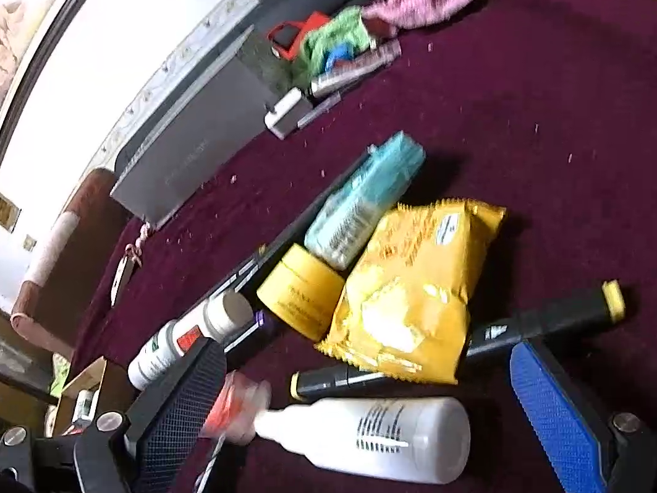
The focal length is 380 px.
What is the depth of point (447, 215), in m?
0.16
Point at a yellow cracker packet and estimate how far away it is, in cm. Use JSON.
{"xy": [399, 320], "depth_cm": 14.2}
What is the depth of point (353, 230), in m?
0.18
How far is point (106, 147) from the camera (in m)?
1.67
